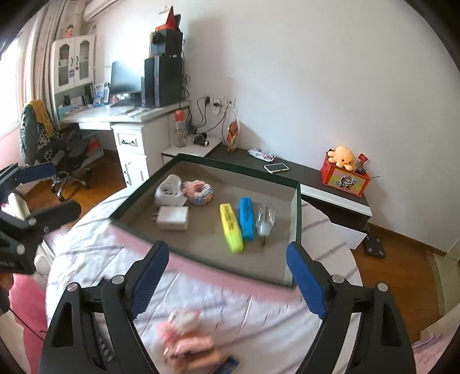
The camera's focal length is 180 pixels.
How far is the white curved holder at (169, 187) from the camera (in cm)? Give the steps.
Real span: about 4.8 cm
Opposite edges: (155, 190), (182, 190)
Apparent span = 182 - 155 = 27 px
Distance = focal length * real span / apparent span = 180 * 4.8 / 27 = 32.0 cm
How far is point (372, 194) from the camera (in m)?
1.092
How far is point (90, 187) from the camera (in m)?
1.415
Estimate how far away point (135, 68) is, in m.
1.007
